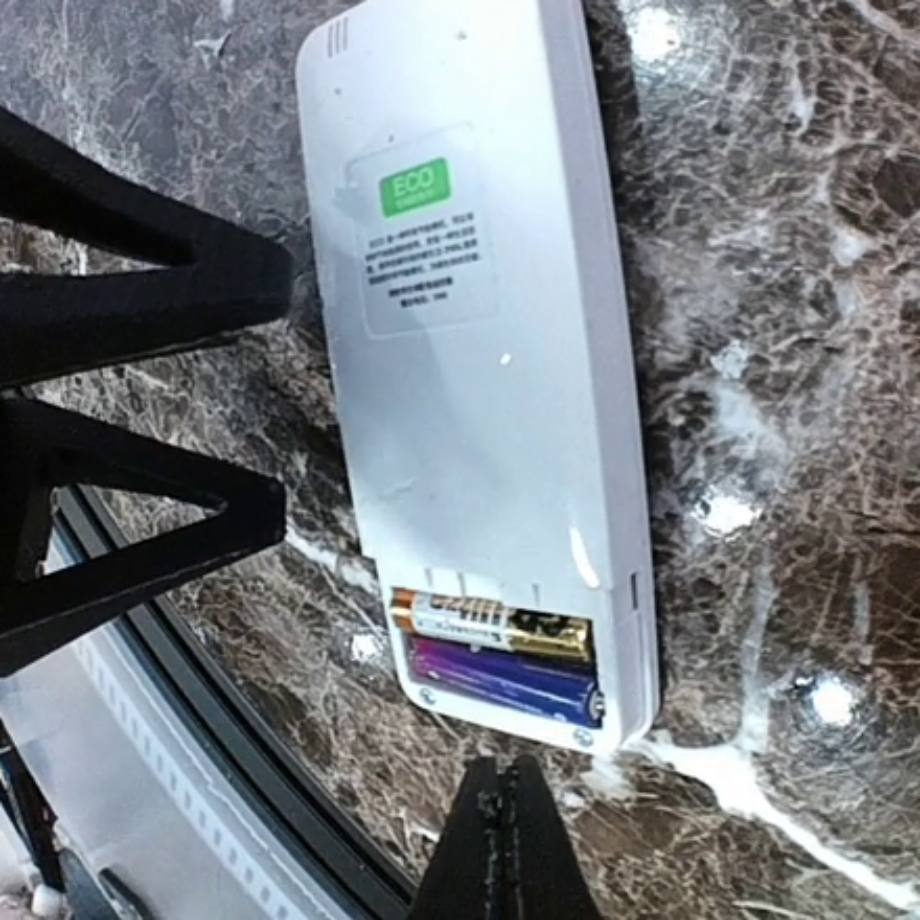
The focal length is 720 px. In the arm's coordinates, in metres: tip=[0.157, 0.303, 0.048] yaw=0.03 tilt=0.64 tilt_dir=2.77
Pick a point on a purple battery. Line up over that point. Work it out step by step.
Purple battery: at (542, 688)
Going straight down, the gripper lands at: (588, 703)
Error right in the image ≈ -0.009 m
Error up in the image ≈ -0.001 m
Image right, in the arm's axes = (cos(yaw), sin(yaw)) = (cos(0.03), sin(0.03)) = (1.000, 0.030)
Image up, in the arm's axes = (-sin(yaw), cos(yaw)) = (-0.030, 1.000)
Move = error right × image right + error up × image up = -0.009 × (1.000, 0.030) + (-0.001) × (-0.030, 1.000) = (-0.009, -0.001) m
Goal = tip + move = (0.157, 0.303) + (-0.009, -0.001) = (0.148, 0.302) m
Length of the move = √((-0.009)² + (-0.001)²) = 0.009 m
Lined up before the move (within 0.02 m)? 0.009 < 0.02, so yes
